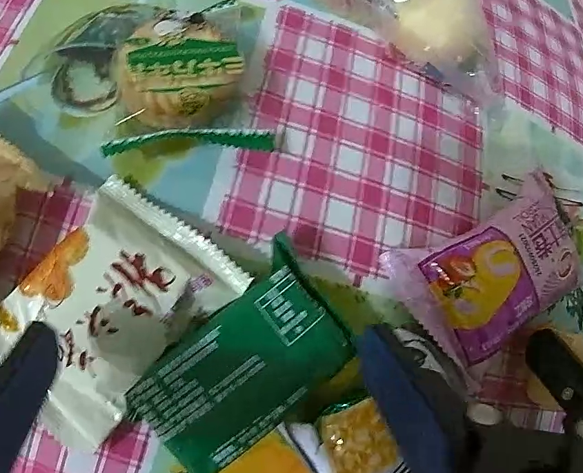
- Can you estimate how far the white pack near x=112, y=312 is from the green pack near x=242, y=380 (cm)? Return JSON.
- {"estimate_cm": 4.8}
- Is the point at x=263, y=181 less than 12 centimeters out from the lens? Return JSON.
- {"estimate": false}
- Tell me how far it is between the corn-print pack near x=367, y=456 and the round green-label cake near x=181, y=69. Give it in cm. Return JSON.
- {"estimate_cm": 15.9}
- Report the depth value at the white pack near x=112, y=312. Give it in cm. Return JSON.
- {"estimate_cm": 12.8}
- Tell me how far into the scene the round green-label cake near x=181, y=69 sits, measured from the camera. Give it in cm. Return JSON.
- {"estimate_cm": 15.2}
- What's the 3D distance the point at x=130, y=346 to the point at x=477, y=137 (cm)? Return JSON.
- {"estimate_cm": 19.5}
